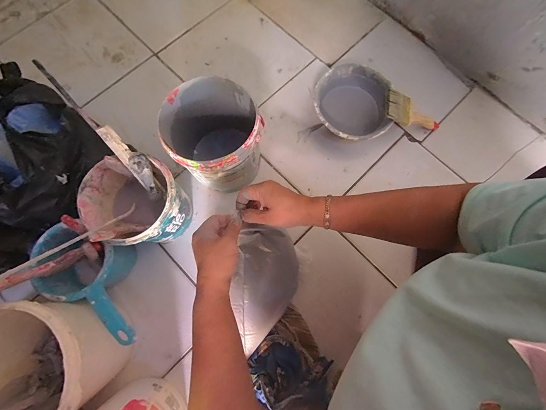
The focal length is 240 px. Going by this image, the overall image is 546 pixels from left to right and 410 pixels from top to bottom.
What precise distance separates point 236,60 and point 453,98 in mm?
609

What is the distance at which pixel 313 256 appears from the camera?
1.905ft

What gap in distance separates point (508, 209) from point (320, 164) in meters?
0.406

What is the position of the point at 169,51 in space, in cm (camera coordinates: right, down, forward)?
(-28.6, -42.6, 67.9)

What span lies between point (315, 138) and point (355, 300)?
403 millimetres

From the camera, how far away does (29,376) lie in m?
0.422

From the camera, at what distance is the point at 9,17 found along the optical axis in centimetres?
67.5

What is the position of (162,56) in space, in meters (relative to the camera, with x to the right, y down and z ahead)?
(-0.305, -0.408, 0.674)

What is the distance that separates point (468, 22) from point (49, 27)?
108.9 cm

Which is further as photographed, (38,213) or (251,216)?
(38,213)

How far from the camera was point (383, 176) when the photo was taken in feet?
2.004

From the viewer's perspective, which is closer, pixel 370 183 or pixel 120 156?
pixel 120 156

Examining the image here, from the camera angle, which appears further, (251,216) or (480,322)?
(251,216)

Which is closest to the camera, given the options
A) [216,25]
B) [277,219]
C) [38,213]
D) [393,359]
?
[393,359]

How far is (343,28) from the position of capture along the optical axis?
71.4 centimetres

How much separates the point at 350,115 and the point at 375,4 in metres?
0.371

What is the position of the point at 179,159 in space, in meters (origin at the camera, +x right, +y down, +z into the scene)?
(-0.159, -0.078, 0.417)

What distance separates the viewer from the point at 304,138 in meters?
0.630

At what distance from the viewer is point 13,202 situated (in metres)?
0.385

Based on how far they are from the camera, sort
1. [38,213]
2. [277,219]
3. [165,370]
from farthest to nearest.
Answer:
[165,370], [38,213], [277,219]

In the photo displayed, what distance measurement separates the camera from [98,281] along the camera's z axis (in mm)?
431

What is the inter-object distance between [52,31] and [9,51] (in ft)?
0.392

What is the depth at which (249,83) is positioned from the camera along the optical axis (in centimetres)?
64.9
